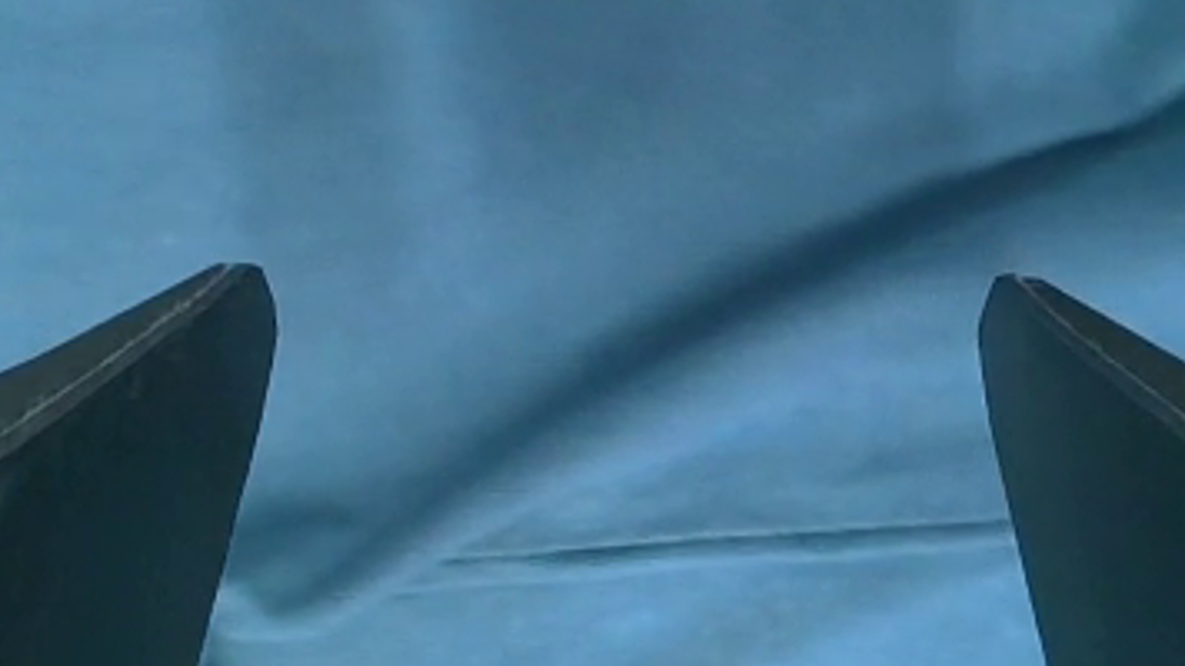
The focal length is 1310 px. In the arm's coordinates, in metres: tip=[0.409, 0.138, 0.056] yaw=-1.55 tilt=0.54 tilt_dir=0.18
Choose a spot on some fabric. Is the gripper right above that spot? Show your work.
Fabric: at (630, 41)
Spot straight below the gripper: (648, 179)
Error right in the image ≈ -0.003 m
Error up in the image ≈ 0.020 m
Image right, in the arm's axes = (cos(yaw), sin(yaw)) = (cos(-1.55), sin(-1.55)) = (0.021, -1.000)
Image up, in the arm's axes = (-sin(yaw), cos(yaw)) = (1.000, 0.021)
Move = error right * image right + error up * image up = -0.003 * (0.021, -1.000) + 0.020 * (1.000, 0.021) = (0.020, 0.003) m
Target = tip + move = (0.409, 0.138) + (0.020, 0.003) = (0.429, 0.141) m
Distance to move = sqrt(0.020^2 + 0.003^2) = 0.02022 m
Lined up (within 0.02 m)? 0.02022 >= 0.02, so no
